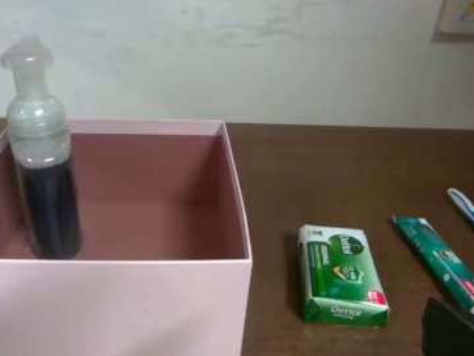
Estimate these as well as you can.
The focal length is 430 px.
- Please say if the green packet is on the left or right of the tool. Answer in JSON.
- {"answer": "right"}
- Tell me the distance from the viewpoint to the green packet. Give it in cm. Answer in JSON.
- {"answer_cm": 30.7}
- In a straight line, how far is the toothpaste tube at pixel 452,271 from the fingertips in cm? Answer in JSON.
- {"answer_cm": 31.8}
